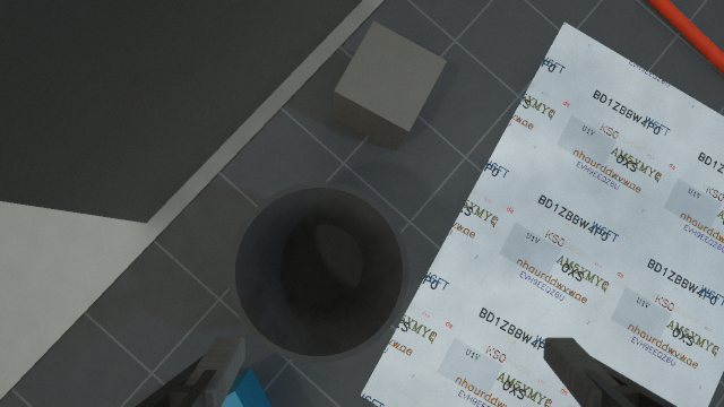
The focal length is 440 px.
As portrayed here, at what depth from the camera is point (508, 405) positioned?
0.934 feet

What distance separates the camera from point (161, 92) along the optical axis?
68.2 cm

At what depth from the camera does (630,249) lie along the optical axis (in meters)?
0.302

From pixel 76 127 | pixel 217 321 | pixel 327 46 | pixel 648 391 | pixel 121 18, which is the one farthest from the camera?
pixel 327 46

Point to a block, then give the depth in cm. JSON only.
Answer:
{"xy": [386, 86], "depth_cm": 25.1}

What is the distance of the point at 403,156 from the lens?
0.976 feet

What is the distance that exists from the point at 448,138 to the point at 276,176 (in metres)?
0.120

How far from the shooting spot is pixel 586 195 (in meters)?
0.304

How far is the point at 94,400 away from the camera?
0.874 feet

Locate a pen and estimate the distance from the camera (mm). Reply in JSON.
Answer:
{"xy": [690, 32], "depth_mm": 316}

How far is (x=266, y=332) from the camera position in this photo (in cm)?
20.2

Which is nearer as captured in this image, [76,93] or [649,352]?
[649,352]

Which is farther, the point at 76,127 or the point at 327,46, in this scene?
the point at 327,46

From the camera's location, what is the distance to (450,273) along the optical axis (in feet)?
0.955

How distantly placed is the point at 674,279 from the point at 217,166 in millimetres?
941

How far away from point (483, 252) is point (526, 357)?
7.4 cm

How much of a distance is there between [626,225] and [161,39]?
0.589m

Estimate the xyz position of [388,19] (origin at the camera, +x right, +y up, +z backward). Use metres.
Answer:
(0.019, 0.129, -0.308)

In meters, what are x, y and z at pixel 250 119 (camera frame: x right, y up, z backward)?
(-0.271, 0.205, -1.063)
